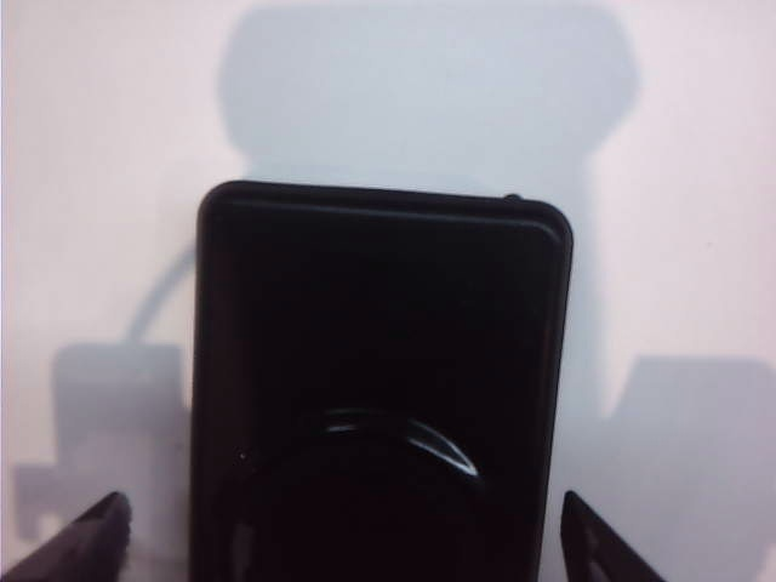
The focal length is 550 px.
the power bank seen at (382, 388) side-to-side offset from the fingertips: 0.6 centimeters right
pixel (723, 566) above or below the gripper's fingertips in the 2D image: below
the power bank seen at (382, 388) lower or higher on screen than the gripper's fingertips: higher
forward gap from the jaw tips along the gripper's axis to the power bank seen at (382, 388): 1.4 centimeters
